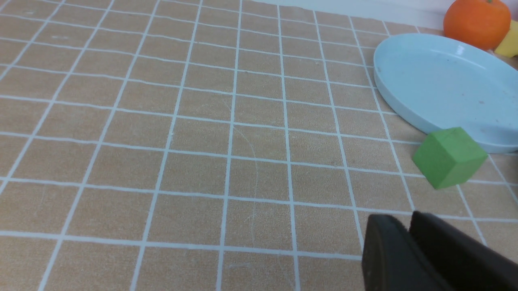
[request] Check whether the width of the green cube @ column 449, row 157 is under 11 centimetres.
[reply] yes
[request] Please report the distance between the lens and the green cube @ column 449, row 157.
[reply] That's 27.9 centimetres.
